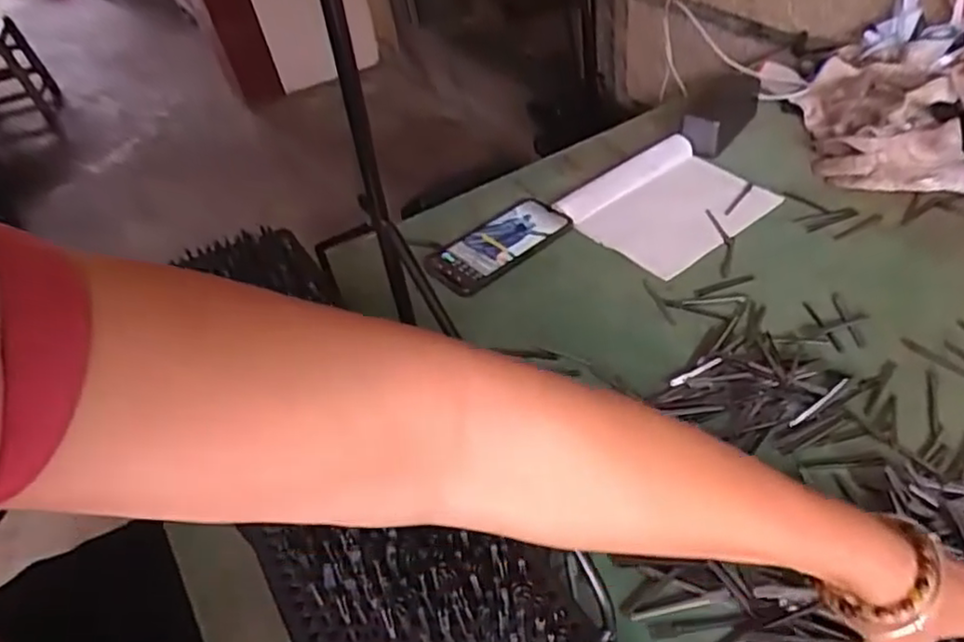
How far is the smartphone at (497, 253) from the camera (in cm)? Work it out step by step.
Opposite edges: (440, 281), (557, 212)
True size across the view ≈ 14.8 cm
Size in the image = √((557 − 440)² + (281 − 212)²) = 136 px
Focal length ≈ 660 px
Distance from the camera = focal length × true size / size in the image = 660 × 14.8 / 136 = 71.8 cm
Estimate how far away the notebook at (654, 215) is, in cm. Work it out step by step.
Opposite edges: (554, 207), (782, 197)
True size across the view ≈ 25.8 cm
Size in the image = √((782 − 554)² + (207 − 197)²) = 228 px
Distance from the camera = focal length × true size / size in the image = 660 × 25.8 / 228 = 74.7 cm
